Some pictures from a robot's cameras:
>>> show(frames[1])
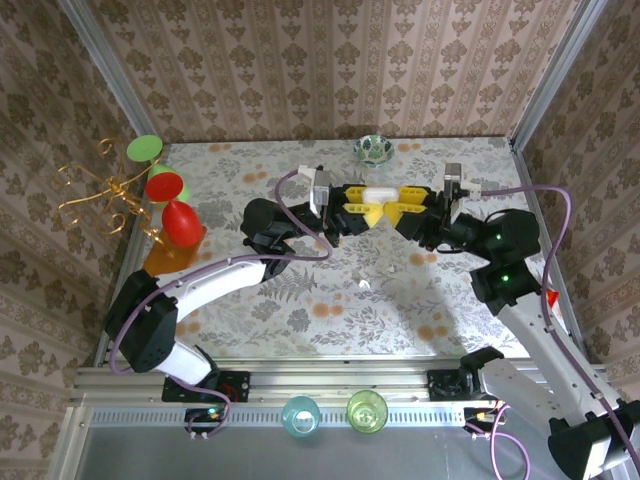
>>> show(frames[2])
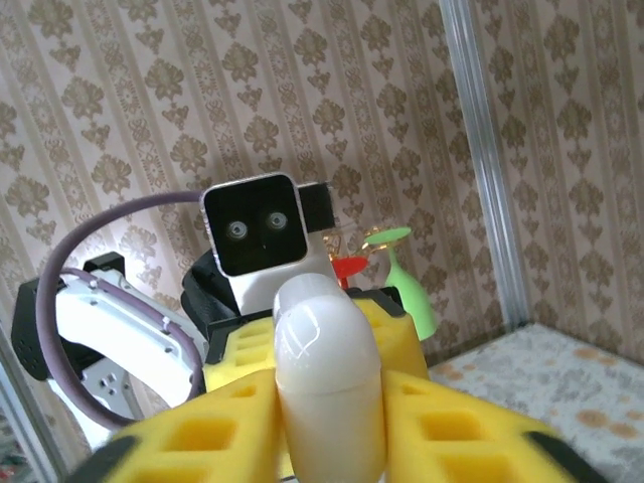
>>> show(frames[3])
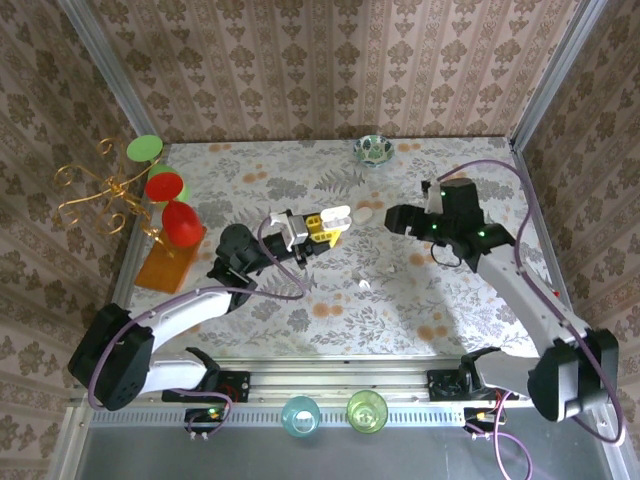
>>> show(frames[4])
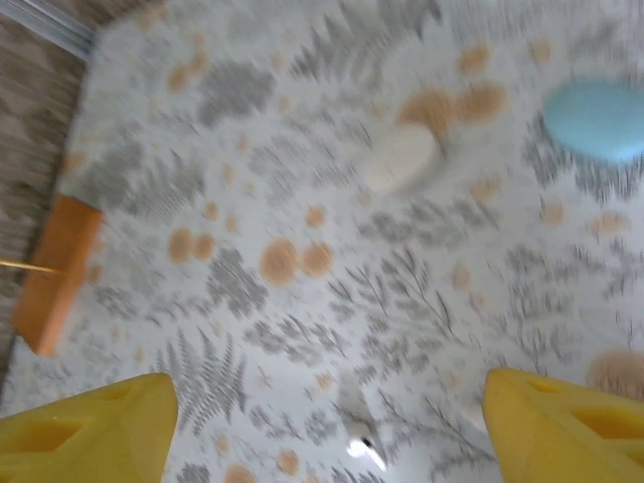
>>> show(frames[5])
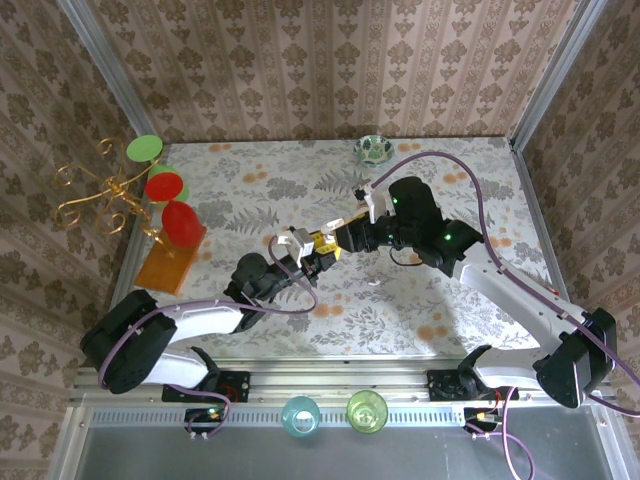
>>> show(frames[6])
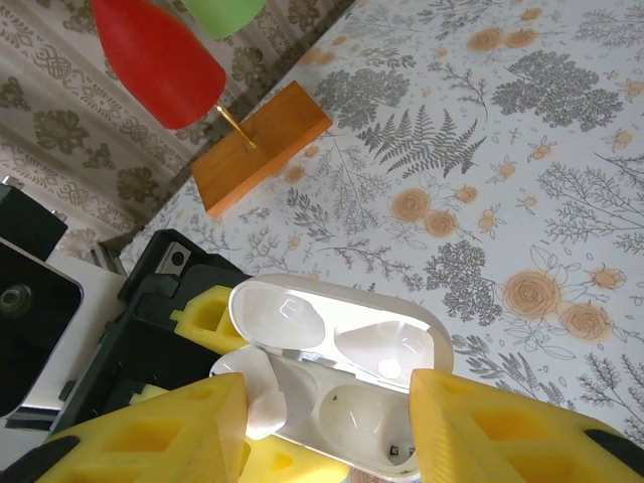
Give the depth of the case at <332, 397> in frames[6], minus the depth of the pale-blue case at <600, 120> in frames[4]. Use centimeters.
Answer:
-12.1
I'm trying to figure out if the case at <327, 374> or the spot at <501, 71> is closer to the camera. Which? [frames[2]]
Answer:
case at <327, 374>
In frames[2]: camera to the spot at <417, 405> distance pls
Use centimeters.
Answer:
7.2
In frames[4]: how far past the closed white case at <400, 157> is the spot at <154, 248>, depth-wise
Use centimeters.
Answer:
18.1
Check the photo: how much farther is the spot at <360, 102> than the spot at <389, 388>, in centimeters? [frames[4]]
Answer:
6.9
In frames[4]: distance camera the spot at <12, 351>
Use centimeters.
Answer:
66.9
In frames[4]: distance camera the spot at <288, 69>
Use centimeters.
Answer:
40.6
